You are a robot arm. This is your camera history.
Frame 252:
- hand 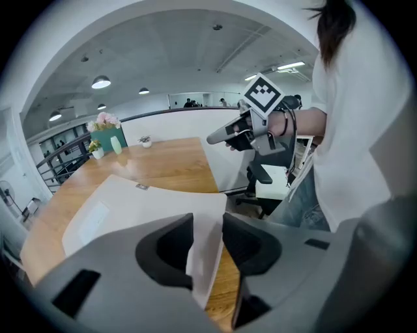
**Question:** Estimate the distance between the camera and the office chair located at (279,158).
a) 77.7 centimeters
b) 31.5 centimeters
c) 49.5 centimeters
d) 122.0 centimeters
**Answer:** a) 77.7 centimeters

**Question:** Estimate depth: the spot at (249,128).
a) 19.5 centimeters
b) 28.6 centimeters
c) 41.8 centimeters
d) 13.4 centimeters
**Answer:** a) 19.5 centimeters

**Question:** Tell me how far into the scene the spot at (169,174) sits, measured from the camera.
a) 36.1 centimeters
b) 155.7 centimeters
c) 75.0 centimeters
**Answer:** a) 36.1 centimeters

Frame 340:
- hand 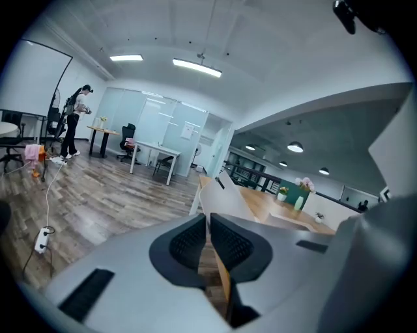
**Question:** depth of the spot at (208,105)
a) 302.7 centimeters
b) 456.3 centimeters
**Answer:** a) 302.7 centimeters

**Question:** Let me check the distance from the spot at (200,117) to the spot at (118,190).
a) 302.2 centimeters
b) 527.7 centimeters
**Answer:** a) 302.2 centimeters

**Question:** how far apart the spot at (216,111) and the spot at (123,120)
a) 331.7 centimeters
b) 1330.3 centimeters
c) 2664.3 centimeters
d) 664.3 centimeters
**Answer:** a) 331.7 centimeters

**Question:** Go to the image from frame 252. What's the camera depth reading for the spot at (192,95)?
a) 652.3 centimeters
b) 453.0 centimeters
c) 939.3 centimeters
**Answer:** b) 453.0 centimeters

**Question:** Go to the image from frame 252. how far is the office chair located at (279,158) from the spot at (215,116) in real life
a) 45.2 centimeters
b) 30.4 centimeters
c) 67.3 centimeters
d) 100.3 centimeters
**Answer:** c) 67.3 centimeters

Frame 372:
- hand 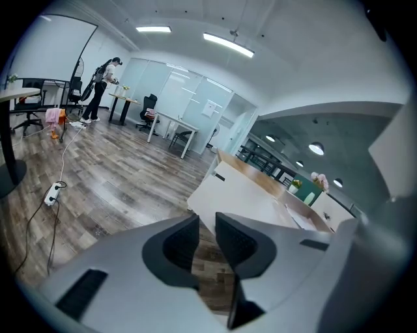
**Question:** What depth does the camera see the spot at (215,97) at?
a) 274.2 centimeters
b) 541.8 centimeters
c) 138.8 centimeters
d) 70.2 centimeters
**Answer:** a) 274.2 centimeters

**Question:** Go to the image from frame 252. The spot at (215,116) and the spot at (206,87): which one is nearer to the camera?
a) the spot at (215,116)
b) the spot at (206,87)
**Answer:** a) the spot at (215,116)

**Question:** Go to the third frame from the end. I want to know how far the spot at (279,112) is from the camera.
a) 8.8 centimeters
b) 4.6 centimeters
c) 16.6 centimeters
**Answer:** c) 16.6 centimeters

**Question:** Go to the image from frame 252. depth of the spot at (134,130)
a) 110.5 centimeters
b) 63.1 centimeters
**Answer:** b) 63.1 centimeters

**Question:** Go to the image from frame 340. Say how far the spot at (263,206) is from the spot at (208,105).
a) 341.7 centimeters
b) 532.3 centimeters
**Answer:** a) 341.7 centimeters

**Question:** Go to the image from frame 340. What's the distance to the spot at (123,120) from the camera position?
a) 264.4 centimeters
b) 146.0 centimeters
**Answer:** a) 264.4 centimeters

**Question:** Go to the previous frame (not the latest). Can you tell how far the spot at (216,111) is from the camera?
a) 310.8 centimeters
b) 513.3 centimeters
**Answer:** a) 310.8 centimeters

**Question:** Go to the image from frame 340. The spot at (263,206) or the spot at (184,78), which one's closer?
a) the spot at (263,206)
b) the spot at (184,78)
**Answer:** a) the spot at (263,206)

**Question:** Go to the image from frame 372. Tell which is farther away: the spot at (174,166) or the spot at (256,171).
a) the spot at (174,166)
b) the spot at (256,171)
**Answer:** a) the spot at (174,166)

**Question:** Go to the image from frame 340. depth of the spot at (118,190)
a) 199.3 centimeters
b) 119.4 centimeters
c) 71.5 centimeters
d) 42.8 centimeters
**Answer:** b) 119.4 centimeters

